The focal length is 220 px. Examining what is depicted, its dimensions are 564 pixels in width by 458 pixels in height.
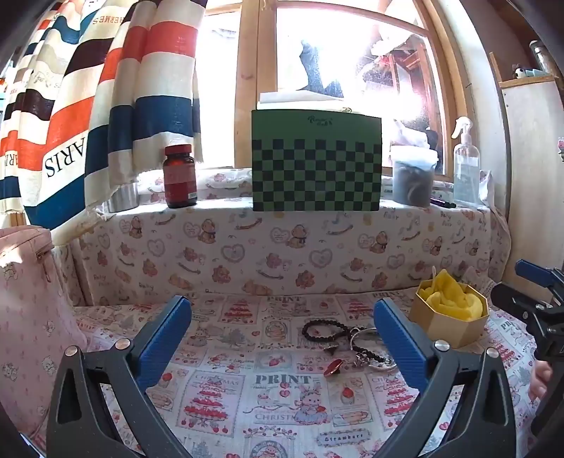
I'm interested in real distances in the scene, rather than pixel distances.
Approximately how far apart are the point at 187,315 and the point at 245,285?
9.54 inches

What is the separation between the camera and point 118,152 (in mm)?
212

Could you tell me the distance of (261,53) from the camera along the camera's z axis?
362mm

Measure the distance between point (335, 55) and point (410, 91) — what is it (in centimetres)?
42.7

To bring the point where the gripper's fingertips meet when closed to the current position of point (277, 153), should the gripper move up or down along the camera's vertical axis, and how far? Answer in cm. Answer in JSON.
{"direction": "up", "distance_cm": 13.4}

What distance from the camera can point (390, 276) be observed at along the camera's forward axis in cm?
33.6

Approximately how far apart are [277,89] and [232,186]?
0.799 feet

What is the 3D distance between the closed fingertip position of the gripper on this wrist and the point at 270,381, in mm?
111

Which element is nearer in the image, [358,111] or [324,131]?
[324,131]

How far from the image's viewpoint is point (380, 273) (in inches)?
13.09

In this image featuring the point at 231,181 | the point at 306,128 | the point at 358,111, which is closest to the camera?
the point at 306,128

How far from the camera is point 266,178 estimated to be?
10.26 inches

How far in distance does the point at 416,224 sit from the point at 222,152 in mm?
409

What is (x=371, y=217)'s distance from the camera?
302 mm

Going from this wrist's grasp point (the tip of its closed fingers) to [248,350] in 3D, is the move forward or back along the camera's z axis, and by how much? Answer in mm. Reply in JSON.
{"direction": "forward", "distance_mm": 87}

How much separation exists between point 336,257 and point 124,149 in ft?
1.141

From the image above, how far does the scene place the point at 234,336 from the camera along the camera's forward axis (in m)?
0.241

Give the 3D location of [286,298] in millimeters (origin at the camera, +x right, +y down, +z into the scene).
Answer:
(9, 100, 332)

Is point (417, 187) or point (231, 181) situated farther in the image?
point (231, 181)

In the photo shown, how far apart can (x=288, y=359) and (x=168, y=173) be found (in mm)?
308

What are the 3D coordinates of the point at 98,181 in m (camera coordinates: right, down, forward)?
(-0.249, -0.074, 0.212)

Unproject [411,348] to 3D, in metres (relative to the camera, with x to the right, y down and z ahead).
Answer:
(0.048, 0.042, 0.061)

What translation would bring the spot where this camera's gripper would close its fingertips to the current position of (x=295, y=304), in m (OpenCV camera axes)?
(0.023, 0.069, 0.183)

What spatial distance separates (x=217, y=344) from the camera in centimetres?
22.5

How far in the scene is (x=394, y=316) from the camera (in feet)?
0.262

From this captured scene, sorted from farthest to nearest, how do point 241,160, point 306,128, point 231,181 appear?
point 241,160
point 231,181
point 306,128

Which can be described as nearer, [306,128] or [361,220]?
[306,128]
